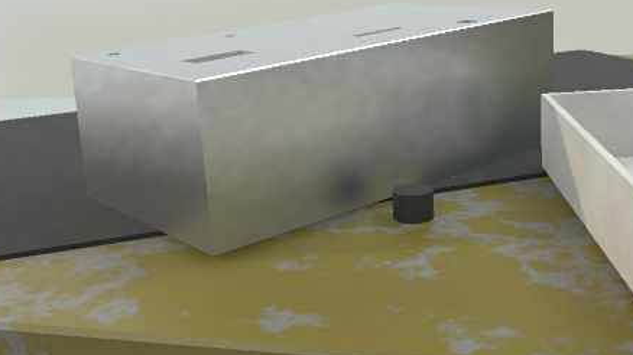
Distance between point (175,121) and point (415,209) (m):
0.105
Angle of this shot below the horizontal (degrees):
17
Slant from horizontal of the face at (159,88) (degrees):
90
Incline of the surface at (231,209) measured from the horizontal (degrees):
90
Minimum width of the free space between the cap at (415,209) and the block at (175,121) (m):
0.013
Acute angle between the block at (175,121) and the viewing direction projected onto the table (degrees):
52
